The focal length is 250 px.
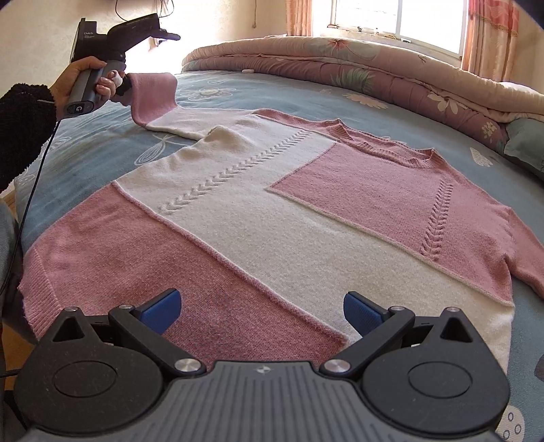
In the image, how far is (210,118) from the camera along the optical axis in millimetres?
430

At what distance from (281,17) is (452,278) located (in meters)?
2.950

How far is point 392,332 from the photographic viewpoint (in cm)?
7.0

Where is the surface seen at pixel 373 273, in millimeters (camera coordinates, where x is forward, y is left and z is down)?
(180, -84, 30)

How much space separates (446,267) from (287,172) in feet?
0.658

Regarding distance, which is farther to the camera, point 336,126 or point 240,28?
point 240,28

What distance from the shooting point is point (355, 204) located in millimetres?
243

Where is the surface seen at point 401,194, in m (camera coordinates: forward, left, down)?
(0.262, -0.160, -0.045)

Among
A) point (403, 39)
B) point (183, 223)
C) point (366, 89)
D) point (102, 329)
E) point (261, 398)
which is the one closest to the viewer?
point (261, 398)

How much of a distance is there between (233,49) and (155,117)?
91.3cm

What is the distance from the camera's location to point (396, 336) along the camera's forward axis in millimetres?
69

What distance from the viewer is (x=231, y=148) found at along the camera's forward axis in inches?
13.08

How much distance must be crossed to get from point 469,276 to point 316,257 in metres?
0.146

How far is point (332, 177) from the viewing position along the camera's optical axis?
0.938 ft

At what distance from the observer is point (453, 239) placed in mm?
204

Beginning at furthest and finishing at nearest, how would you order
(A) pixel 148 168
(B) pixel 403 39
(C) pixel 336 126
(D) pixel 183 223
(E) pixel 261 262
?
(B) pixel 403 39, (C) pixel 336 126, (A) pixel 148 168, (D) pixel 183 223, (E) pixel 261 262

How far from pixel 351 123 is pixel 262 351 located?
1.559ft

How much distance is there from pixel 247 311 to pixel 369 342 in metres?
0.102

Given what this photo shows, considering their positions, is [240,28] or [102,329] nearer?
[102,329]

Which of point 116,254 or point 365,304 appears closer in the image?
point 365,304

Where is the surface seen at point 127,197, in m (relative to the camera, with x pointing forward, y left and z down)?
(0.245, 0.148, -0.040)

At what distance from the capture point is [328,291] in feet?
0.556

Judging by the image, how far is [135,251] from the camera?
19.3cm
